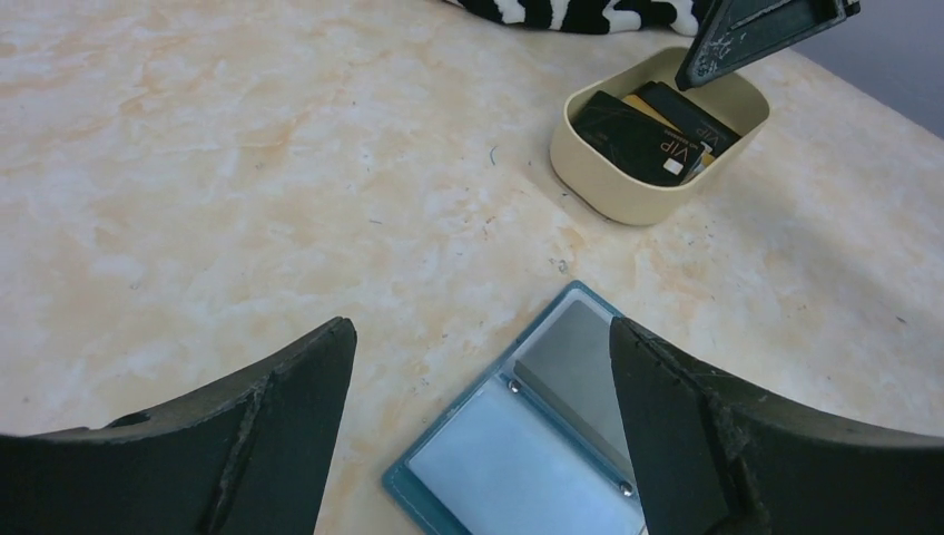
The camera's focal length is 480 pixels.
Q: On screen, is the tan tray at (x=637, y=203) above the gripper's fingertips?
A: Yes.
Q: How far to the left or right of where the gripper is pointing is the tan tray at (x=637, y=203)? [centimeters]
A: The horizontal offset in the image from the tool tip to the tan tray at (x=637, y=203) is 10.0 centimeters right.
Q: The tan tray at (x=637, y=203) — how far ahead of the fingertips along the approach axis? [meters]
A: The forward distance from the fingertips along the approach axis to the tan tray at (x=637, y=203) is 0.146 meters.
